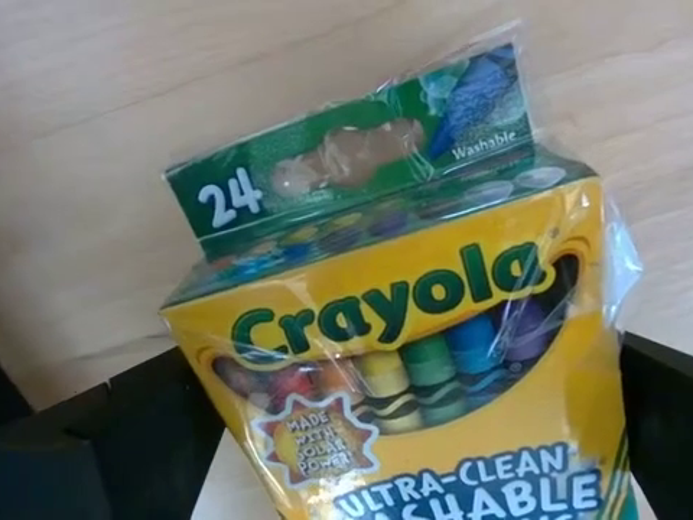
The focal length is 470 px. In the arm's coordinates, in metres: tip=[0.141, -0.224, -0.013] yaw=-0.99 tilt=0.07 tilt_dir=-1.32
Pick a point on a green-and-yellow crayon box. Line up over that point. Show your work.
Green-and-yellow crayon box: at (390, 311)
Spot straight below the gripper: (400, 346)
Offset right in the image ≈ -0.006 m
Offset up in the image ≈ 0.023 m
Image right, in the arm's axes = (cos(yaw), sin(yaw)) = (cos(-0.99), sin(-0.99)) = (0.549, -0.836)
Image up, in the arm's axes = (-sin(yaw), cos(yaw)) = (0.836, 0.549)
Move = offset right × image right + offset up × image up = -0.006 × (0.549, -0.836) + 0.023 × (0.836, 0.549) = (0.016, 0.018) m
Target = tip + move = (0.141, -0.224) + (0.016, 0.018) = (0.157, -0.206) m
Distance to move = √(0.016² + 0.018²) = 0.024 m
Already lined up (within 0.02 m)? 0.024 ≥ 0.02, so no
